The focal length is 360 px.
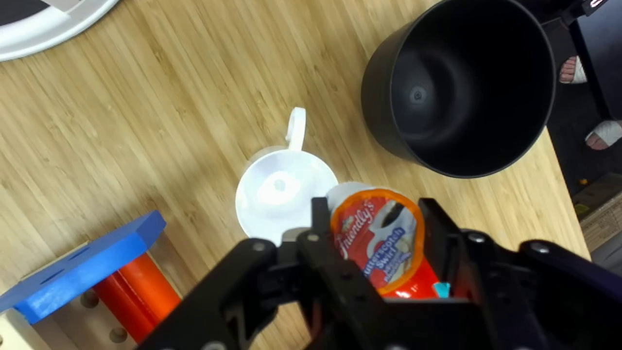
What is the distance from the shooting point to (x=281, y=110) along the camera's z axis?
0.314 m

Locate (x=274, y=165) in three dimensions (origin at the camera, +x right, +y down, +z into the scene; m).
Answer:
(-0.025, -0.007, 0.237)

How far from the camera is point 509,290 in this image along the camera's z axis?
0.091 metres

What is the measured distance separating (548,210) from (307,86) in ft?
0.956

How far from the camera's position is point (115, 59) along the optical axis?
284 mm

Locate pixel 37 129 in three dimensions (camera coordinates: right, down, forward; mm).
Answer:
(-217, -37, 283)

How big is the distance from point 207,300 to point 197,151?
23.2cm

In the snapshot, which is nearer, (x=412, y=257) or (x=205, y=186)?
(x=412, y=257)

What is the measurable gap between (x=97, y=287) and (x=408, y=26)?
1.039 feet

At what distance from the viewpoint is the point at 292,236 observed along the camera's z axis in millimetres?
138

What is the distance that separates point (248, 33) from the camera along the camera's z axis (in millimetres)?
299

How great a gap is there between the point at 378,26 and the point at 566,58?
142.3 centimetres

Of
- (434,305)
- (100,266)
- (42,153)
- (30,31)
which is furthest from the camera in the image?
(42,153)

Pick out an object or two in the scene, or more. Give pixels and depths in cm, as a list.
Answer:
- mug [279,189]: 24.1 cm
- tbl [146,97]: 29.3 cm
- cup [381,245]: 15.5 cm

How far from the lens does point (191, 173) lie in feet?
1.016

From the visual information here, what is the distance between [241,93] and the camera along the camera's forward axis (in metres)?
0.306

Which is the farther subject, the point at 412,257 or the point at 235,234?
the point at 235,234

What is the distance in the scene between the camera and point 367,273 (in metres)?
0.151
